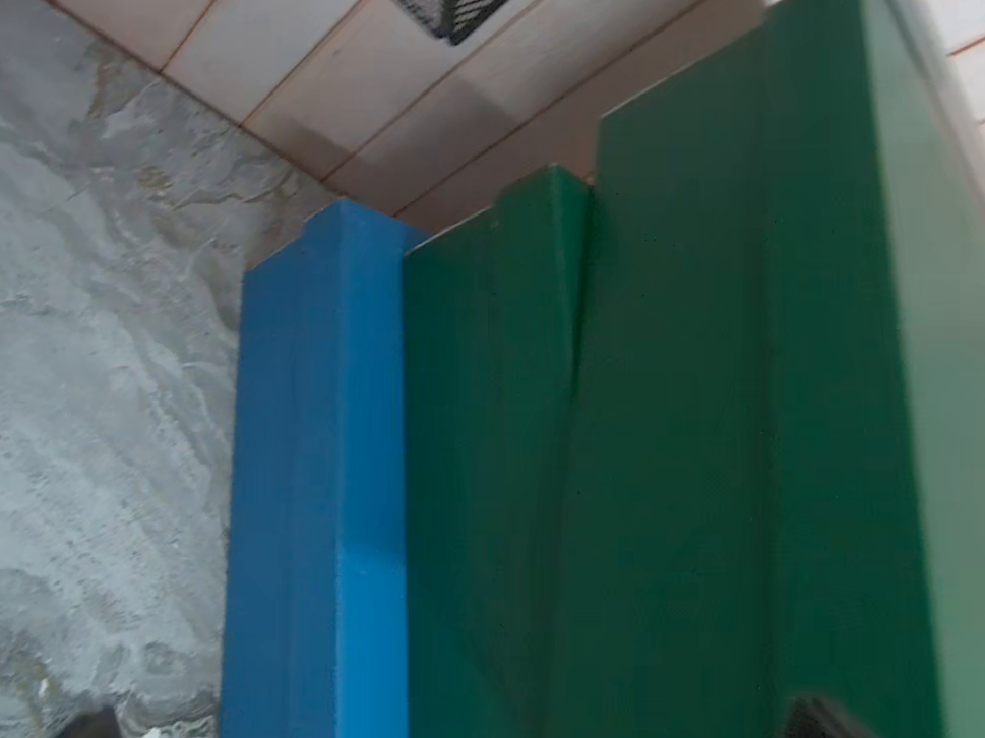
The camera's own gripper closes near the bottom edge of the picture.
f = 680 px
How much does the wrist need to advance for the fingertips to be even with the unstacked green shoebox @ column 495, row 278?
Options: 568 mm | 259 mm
259 mm
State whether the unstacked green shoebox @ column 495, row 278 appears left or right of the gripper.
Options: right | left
right
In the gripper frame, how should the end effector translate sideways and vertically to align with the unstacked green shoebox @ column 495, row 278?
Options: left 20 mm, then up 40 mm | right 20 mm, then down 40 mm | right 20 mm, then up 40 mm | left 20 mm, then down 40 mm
right 20 mm, then down 40 mm
